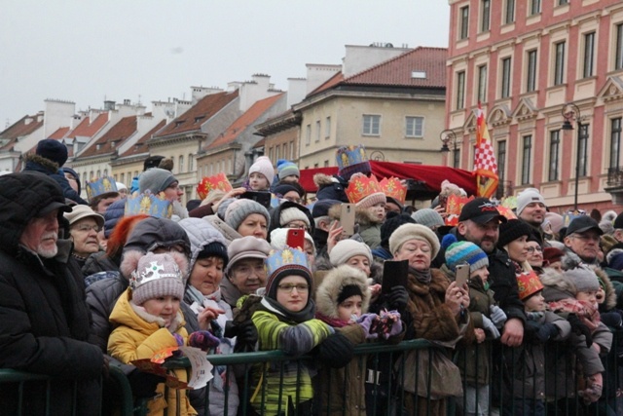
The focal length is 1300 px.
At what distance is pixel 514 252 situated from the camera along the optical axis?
973 cm

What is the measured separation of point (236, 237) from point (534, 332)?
2215mm

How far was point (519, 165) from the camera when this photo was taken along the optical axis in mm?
56781

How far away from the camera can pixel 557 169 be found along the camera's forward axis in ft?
174

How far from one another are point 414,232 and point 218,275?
1733 millimetres

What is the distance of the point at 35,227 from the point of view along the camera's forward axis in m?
5.62

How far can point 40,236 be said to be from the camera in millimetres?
5645

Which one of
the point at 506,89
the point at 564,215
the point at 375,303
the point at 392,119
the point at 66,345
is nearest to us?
the point at 66,345

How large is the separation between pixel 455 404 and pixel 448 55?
56.6 m

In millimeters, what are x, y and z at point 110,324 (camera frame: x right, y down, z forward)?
(-966, 561, 6254)

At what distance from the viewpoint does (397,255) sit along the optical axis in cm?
858

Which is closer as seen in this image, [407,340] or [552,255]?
[407,340]

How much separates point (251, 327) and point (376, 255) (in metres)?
2.26

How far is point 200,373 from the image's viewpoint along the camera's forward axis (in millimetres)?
6184

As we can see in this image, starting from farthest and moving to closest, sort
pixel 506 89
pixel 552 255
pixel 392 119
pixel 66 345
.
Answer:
1. pixel 392 119
2. pixel 506 89
3. pixel 552 255
4. pixel 66 345

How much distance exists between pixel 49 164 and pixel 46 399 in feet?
15.2

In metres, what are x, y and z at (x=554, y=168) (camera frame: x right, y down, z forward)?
(9.96, -1.64, 53.38)

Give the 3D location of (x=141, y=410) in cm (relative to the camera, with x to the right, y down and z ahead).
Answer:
(-80, 95, 611)

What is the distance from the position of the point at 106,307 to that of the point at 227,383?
78 cm

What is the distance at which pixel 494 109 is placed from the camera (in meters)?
58.7

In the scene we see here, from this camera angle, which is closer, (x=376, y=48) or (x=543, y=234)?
(x=543, y=234)

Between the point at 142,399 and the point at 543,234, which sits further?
the point at 543,234

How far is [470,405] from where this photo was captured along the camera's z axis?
861cm
